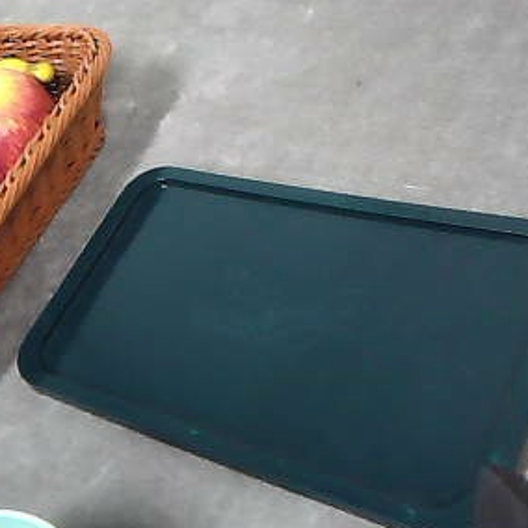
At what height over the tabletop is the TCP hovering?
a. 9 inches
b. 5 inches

a

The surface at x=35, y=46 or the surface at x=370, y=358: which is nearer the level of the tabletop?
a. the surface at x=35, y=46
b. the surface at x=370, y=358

b

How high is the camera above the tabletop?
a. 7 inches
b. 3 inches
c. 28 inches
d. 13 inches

d

